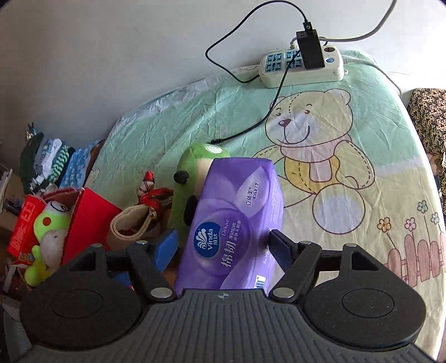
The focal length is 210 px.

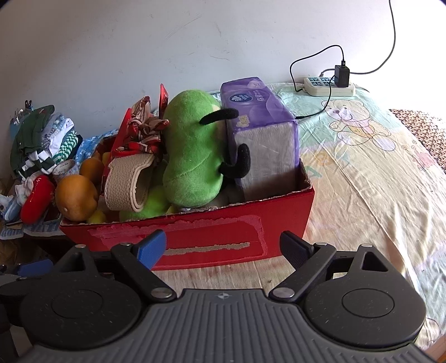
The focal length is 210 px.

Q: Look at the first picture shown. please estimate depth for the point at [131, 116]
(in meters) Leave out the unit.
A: 0.552
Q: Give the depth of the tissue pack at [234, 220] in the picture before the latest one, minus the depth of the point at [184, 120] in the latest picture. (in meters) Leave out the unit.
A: -0.040
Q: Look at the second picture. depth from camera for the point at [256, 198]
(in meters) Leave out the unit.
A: 0.200
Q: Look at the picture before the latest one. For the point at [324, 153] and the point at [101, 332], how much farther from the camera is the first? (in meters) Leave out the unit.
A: 0.212
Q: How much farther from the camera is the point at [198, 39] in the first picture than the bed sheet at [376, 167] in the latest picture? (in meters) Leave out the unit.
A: 0.055
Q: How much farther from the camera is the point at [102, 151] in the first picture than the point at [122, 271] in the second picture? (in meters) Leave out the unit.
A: 0.460
